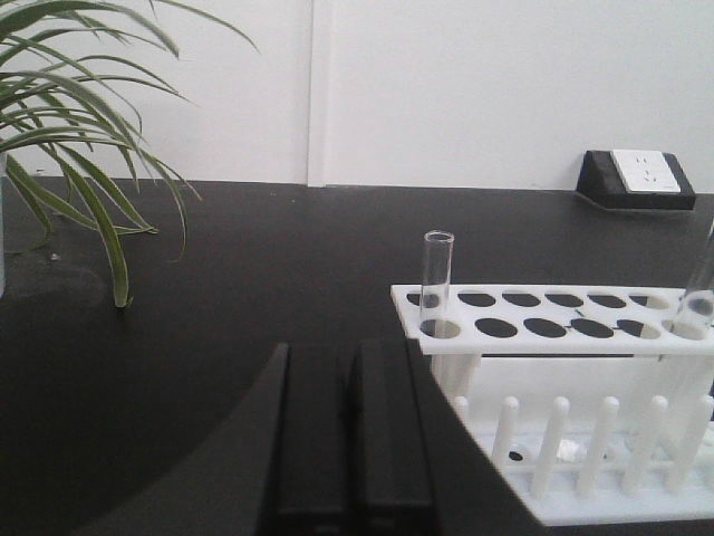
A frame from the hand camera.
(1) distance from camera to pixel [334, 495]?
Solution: Depth: 8 cm.
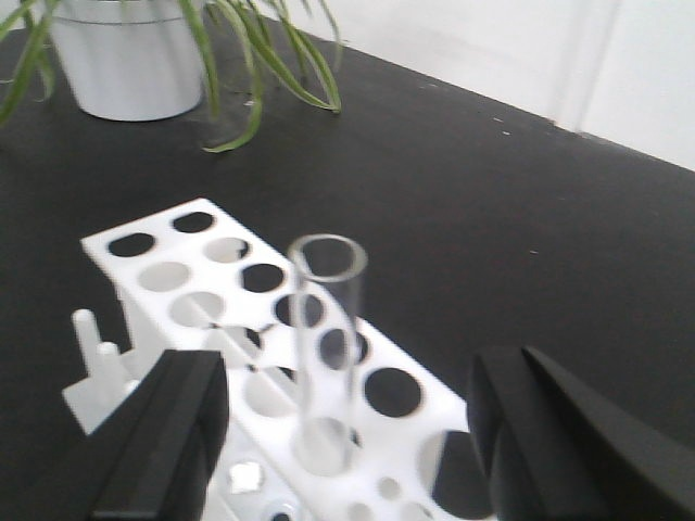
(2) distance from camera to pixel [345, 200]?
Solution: Depth: 53 cm.
